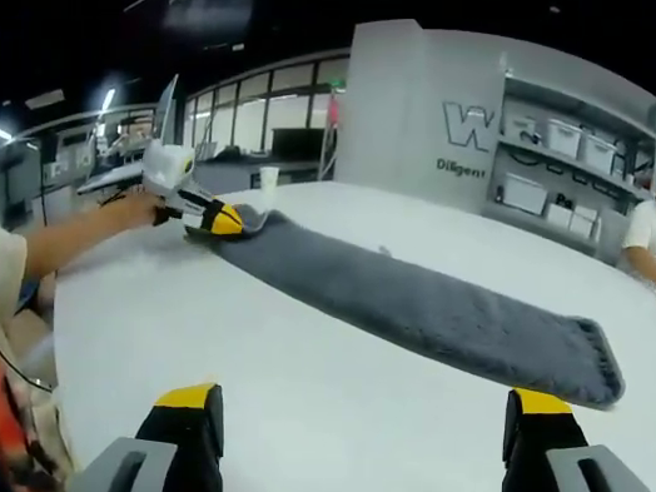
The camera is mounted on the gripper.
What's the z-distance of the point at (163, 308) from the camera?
Approx. 25.5 cm
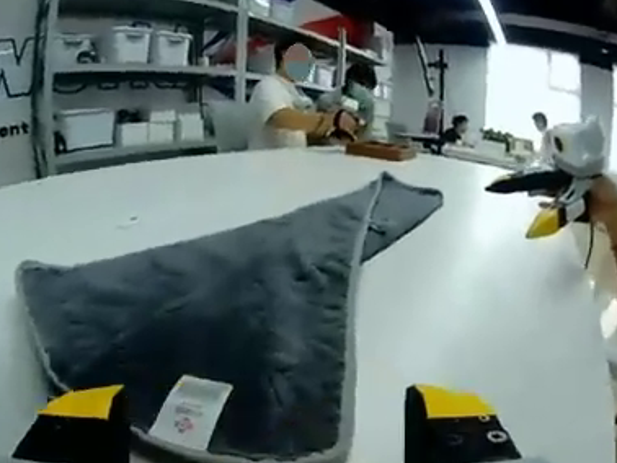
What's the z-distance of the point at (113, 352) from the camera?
Approx. 18.1 cm
